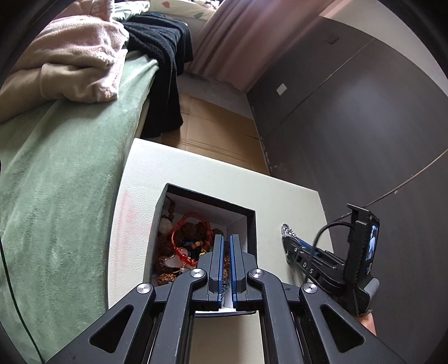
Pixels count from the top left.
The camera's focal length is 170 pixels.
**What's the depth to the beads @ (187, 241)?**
The depth of the beads @ (187, 241) is 17.1 centimetres.

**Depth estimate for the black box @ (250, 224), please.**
The z-distance from the camera to the black box @ (250, 224) is 18.5 centimetres.

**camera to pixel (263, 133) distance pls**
Measured from the camera, pixel (263, 133) is 119.1 centimetres away.

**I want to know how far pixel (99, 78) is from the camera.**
Along the camera's viewing axis, pixel (99, 78) is 18.4 centimetres out.

